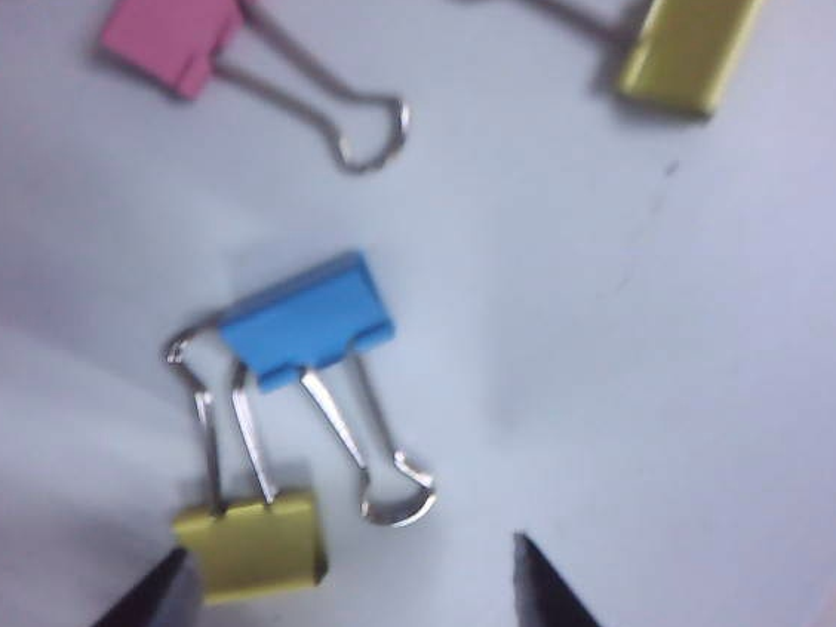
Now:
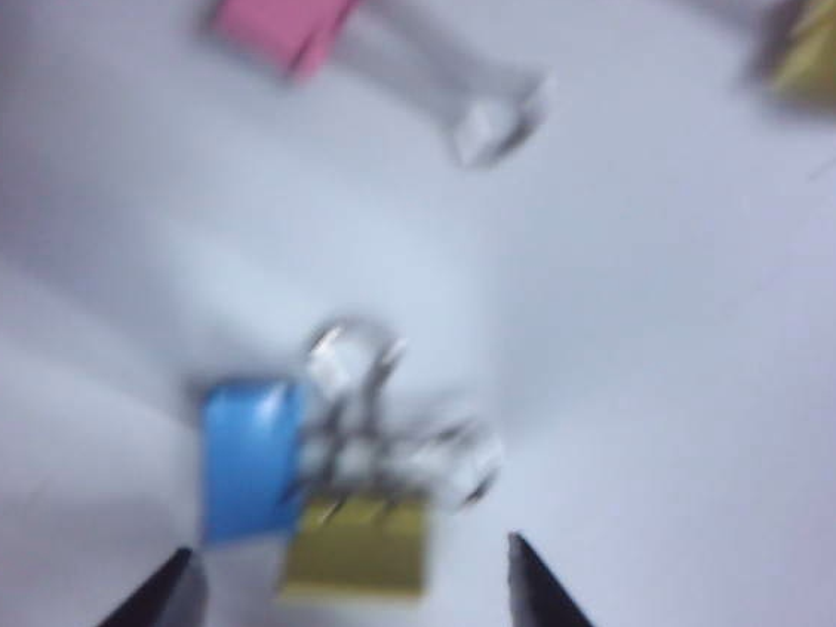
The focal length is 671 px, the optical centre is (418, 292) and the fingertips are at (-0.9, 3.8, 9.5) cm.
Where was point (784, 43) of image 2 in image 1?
[623, 56]
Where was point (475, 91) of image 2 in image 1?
[349, 108]
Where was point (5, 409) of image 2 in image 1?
out of view
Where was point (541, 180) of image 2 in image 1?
[417, 187]
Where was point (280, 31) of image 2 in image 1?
[160, 61]
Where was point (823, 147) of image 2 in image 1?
[664, 153]
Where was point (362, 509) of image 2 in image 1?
[249, 505]
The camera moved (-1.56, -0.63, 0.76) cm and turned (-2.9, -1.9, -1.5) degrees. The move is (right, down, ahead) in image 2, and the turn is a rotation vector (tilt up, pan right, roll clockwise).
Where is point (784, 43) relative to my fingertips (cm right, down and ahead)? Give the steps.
Same point in image 1: (623, 56)
Lens distortion: small
With the camera's turn undone = (623, 56) rotated by (2.9, 1.9, 1.5) degrees = (659, 20)
Shift in x = 659 - 784 = -125 px
Pixels from centre = 659 - 418 = 241 px
Depth = (focal length * move right - pixels from centre * move ahead) / shift = (671 * (-1.56) - 241 * 0.76) / (-125) = (-1046.76 - 183.16) / (-125) = -1229.92 / (-125) = 9.8 cm
Right of the camera = (x - centre x) * depth / focal length = (784 - 418) * 9.8 / 671 = 5.3 cm
Down from the camera = (y - centre y) * depth / focal length = (43 - 292) * 9.8 / 671 = -3.6 cm
Offset = (right, down, depth) - fingertips = (5.3, -3.6, 9.8) - (-0.9, 3.8, 9.5) = (6.2, -7.4, 0.3) cm
Between the fingers? no
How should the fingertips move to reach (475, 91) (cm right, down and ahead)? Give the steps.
Same point in image 1: (349, 108)
Lens distortion: small
With the camera's turn undone = (349, 108) rotated by (2.9, 1.9, 1.5) degrees = (376, 70)
Shift in x = 376 - 475 = -99 px
Pixels from centre = 376 - 418 = -42 px
Depth = (focal length * move right - pixels from centre * move ahead) / shift = (671 * (-1.56) - (-42) * 0.76) / (-99) = (-1046.76 - (-31.92)) / (-99) = -1014.84 / (-99) = 10.3 cm
Right of the camera = (x - centre x) * depth / focal length = (475 - 418) * 10.3 / 671 = 0.9 cm
Down from the camera = (y - centre y) * depth / focal length = (91 - 292) * 10.3 / 671 = -3.1 cm
Offset = (right, down, depth) - fingertips = (0.9, -3.1, 10.3) - (-0.9, 3.8, 9.5) = (1.8, -6.9, 0.8) cm
Between the fingers? no
